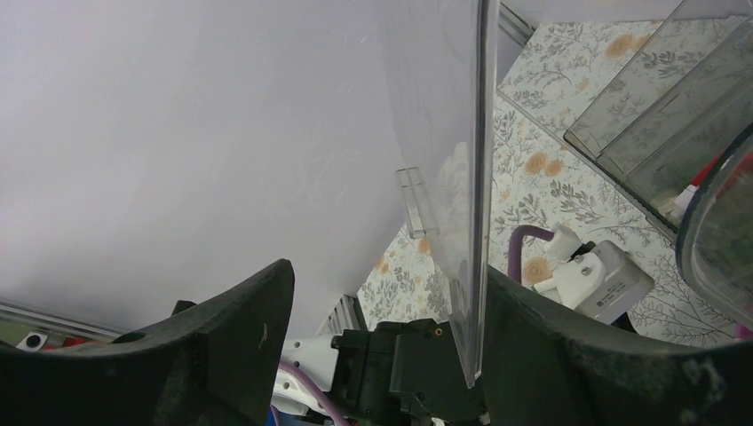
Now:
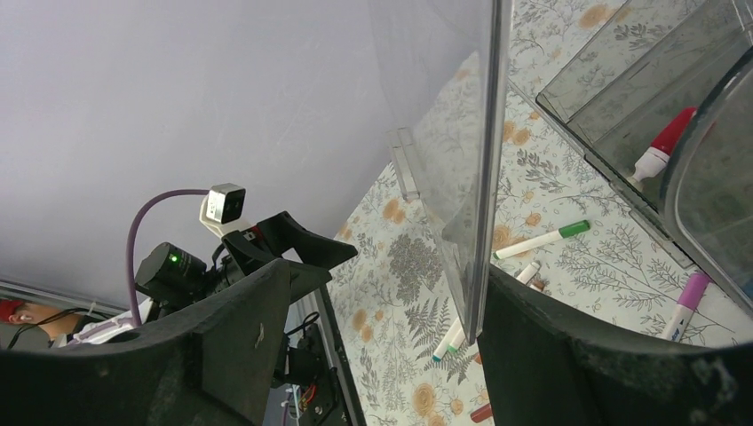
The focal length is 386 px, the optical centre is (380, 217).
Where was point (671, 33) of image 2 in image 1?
[702, 59]
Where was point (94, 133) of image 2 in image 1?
[150, 182]
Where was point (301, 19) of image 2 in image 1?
[334, 68]
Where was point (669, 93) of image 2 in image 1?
[705, 120]
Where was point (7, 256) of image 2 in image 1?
[74, 297]
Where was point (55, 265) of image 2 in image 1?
[114, 305]
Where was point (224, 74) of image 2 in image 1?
[264, 122]
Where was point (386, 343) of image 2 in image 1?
hidden
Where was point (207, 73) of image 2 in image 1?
[249, 122]
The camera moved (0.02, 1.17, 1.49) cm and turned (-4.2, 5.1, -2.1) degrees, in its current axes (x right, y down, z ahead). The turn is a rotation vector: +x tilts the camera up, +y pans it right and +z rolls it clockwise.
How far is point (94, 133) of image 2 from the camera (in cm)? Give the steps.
Match in image 1: (150, 182)
Lens distortion: small
Without the rotation = (150, 182) rotated by (4.2, -5.1, 2.1) degrees = (100, 140)
Parallax in y = 140 - 133 = 7 px, too small to triangulate
Depth by eye: about 69.0 cm
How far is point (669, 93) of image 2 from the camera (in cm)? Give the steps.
Match in image 1: (705, 120)
Lens distortion: small
Without the rotation = (705, 120) rotated by (4.2, -5.1, 2.1) degrees = (659, 108)
Parallax in y = 108 - 93 = 15 px
Pixels from centre = 108 - 217 = -109 px
Depth = (focal length * move down - pixels from centre * move ahead) / parallax = (386 * 1.17 - (-109) * 1.49) / 15 = (451.62 - (-162.41)) / 15 = 614.03 / 15 = 40.9 cm
